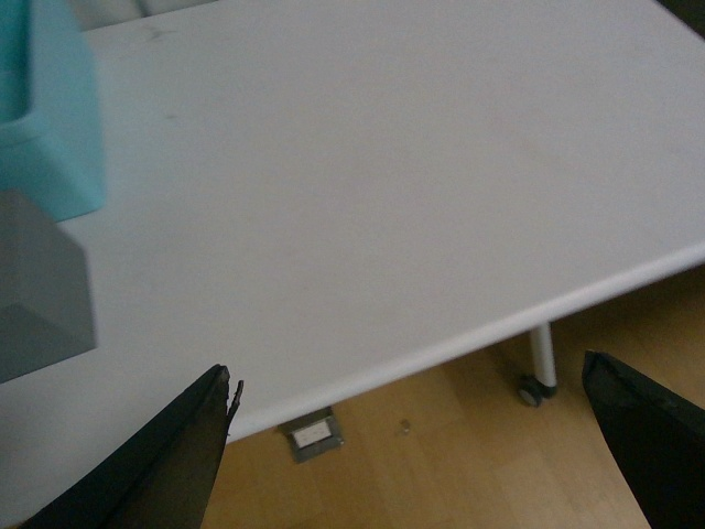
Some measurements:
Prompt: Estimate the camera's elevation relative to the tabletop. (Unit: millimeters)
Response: 297

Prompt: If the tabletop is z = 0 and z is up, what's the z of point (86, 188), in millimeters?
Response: 27

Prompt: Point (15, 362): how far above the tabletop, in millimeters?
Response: 23

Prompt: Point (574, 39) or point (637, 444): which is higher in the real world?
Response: point (637, 444)

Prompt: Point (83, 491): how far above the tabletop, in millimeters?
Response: 229

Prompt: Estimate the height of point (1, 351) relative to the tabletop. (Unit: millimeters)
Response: 43

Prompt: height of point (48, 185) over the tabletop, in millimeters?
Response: 48

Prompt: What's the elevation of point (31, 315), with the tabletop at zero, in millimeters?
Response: 69

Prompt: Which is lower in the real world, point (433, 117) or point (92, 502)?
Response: point (433, 117)

